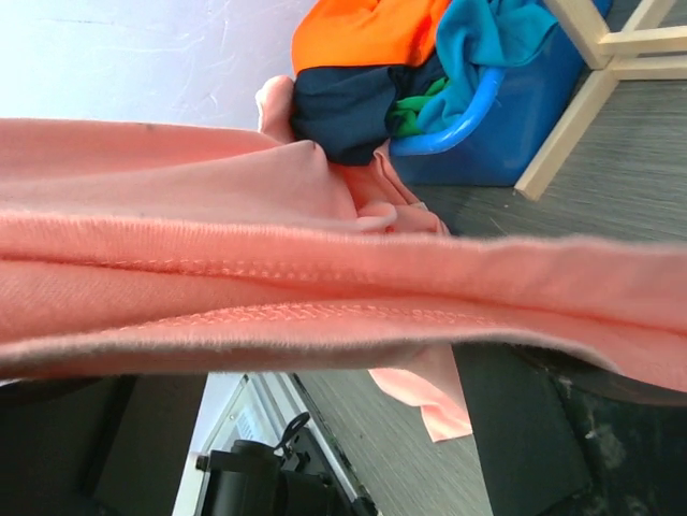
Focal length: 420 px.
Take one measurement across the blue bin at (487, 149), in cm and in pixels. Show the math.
Real span ≈ 20.6 cm
Edge pixels: (423, 184), (582, 65)
Span in the image = √((582 - 423)² + (184 - 65)²) = 199 px
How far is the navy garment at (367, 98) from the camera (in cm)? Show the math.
Real span ≈ 8.2 cm
Edge pixels: (364, 67), (374, 149)
Span in the image = √((374 - 364)² + (149 - 67)²) = 83 px
Depth = focal length × real span / span in the image = 420 × 8.2 / 83 = 41.5 cm
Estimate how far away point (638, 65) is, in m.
0.35
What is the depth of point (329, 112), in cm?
41.5
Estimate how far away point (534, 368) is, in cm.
8.9
